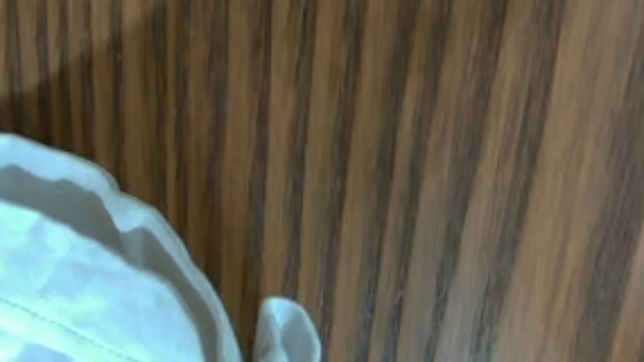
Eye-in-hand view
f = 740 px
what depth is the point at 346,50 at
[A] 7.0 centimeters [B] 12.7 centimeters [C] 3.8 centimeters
B
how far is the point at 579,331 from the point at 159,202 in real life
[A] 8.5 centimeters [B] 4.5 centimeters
A
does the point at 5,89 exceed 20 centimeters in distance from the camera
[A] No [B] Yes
A
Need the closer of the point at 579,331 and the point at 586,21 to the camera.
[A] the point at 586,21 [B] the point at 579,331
A
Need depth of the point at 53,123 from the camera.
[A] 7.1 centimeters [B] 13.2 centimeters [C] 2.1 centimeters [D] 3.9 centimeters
B
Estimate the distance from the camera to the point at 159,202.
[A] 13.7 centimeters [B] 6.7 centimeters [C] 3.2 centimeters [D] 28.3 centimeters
A
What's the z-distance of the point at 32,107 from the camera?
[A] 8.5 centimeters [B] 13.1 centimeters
B
